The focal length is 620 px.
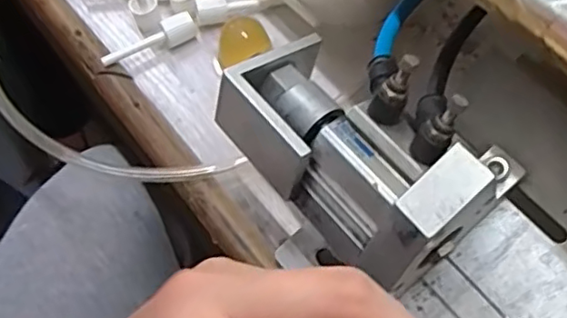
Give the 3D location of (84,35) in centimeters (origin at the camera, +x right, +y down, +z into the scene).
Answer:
(-13.5, -8.4, 41.8)

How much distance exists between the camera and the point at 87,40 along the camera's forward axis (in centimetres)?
41.7

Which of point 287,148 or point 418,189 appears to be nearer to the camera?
point 418,189

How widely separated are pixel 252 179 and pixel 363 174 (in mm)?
125

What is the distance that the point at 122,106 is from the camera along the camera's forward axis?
397 mm

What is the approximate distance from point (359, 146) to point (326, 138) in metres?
0.015

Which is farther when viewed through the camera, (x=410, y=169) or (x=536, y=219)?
(x=536, y=219)

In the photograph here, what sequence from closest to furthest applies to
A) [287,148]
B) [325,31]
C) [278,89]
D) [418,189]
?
1. [418,189]
2. [287,148]
3. [278,89]
4. [325,31]

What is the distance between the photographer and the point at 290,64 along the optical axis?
1.035 feet

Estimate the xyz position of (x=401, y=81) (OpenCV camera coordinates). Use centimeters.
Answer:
(5.0, -3.3, 25.9)

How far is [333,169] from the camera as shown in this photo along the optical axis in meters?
0.273

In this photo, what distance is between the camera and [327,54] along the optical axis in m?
0.414

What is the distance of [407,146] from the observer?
0.264 metres

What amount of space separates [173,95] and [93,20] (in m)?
0.095

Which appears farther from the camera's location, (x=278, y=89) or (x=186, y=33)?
(x=186, y=33)

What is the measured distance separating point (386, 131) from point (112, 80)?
0.684ft

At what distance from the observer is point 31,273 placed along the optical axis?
1.350 feet

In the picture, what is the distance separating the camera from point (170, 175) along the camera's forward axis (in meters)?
0.356

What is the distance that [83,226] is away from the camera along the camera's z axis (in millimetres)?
409

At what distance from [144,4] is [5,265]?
0.646 feet

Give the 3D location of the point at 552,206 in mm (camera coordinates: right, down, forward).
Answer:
(127, 23, 291)

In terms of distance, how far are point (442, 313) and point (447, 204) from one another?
0.081 meters

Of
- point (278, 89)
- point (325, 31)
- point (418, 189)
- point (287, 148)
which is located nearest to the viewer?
point (418, 189)
